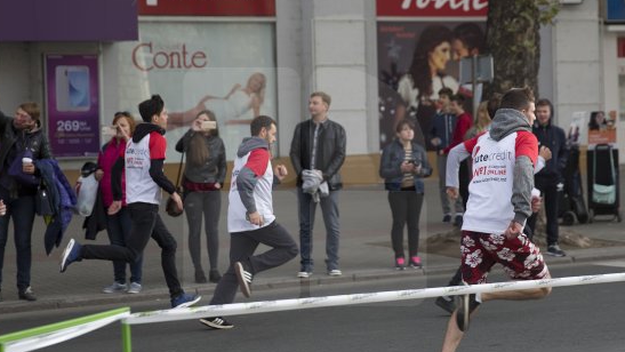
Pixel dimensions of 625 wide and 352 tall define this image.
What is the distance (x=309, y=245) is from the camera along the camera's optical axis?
42.9 feet

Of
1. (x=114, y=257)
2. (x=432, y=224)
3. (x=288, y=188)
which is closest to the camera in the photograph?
(x=114, y=257)

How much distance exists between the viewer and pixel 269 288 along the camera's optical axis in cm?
1267

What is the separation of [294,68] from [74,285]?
37.8 feet

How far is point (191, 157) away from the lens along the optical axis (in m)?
12.4

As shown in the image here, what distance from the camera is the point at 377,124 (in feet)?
80.0

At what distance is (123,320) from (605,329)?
199 inches

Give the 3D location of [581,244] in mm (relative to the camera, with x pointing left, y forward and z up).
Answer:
(-3213, 14989, -814)

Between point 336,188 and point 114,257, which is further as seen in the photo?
point 336,188

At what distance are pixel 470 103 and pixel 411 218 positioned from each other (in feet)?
37.1

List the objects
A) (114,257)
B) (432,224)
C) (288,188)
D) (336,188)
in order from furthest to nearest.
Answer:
(288,188) > (432,224) > (336,188) > (114,257)

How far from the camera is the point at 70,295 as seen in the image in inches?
476

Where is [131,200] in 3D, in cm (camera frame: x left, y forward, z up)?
(158, 1097, -22)

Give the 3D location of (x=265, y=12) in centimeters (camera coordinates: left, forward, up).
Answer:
(87, 2338, 306)

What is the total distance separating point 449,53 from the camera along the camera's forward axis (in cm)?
2485

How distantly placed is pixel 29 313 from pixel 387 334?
3743 mm

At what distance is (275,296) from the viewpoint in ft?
40.0

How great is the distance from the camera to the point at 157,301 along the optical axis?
11981 mm

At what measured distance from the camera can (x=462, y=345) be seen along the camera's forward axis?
350 inches

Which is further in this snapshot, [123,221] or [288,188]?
[288,188]

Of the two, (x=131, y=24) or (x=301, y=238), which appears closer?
(x=301, y=238)

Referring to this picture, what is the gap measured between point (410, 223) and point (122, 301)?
3288 mm

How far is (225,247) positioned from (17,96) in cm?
711
